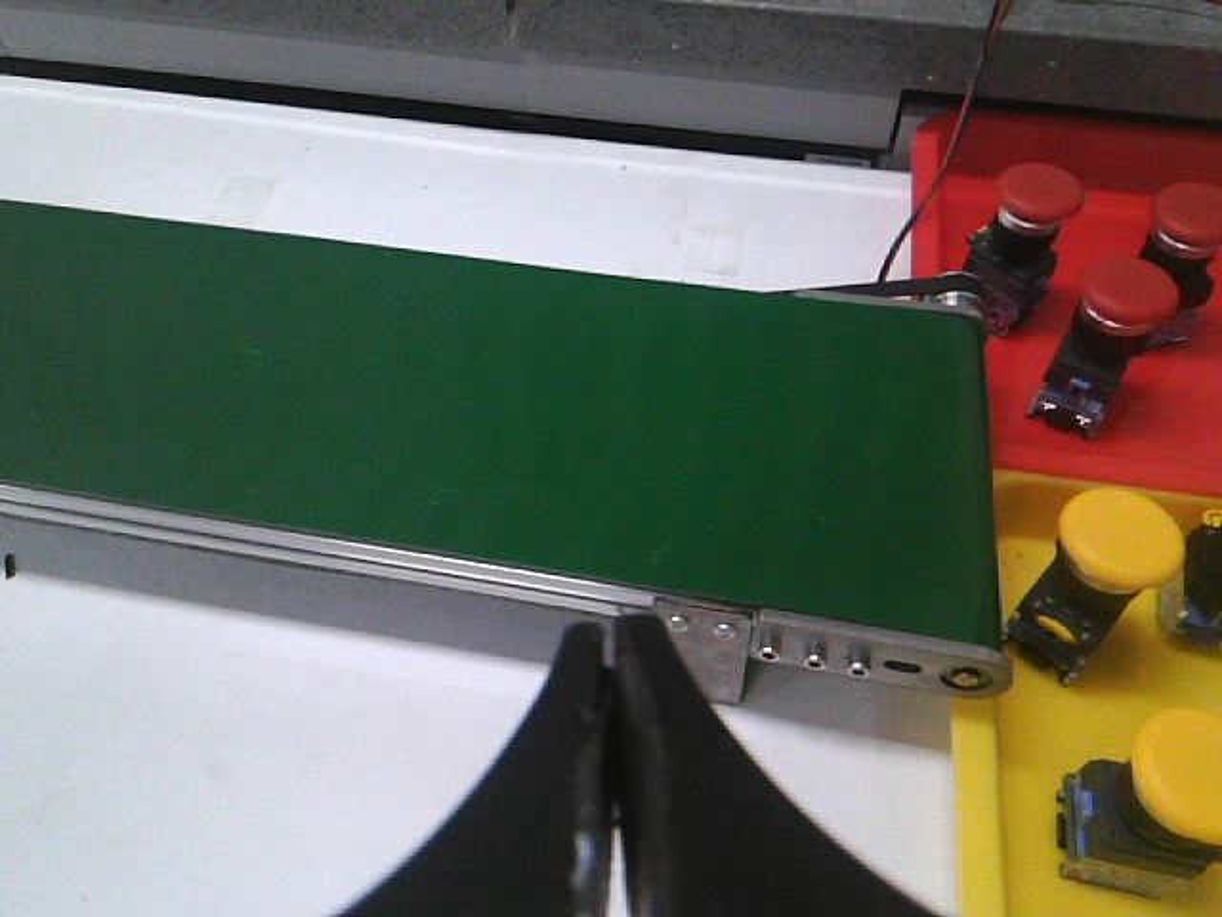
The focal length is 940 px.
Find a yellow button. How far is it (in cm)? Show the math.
Pixel: (1177, 746)
Opposite edges: (1177, 709), (1177, 833)
Size in the image = 833 − 709 = 124 px
Actual size ≈ 3.4 cm
Distance = focal length × actual size / size in the image = 940 × 3.4 / 124 = 25.8 cm
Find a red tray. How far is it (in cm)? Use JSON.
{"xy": [1159, 438], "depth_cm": 42.8}
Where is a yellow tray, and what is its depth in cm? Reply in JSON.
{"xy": [1020, 740], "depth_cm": 34.5}
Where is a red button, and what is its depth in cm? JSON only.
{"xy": [1041, 191], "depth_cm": 41.9}
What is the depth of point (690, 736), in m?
0.09
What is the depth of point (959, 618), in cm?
30.1
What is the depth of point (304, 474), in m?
0.34
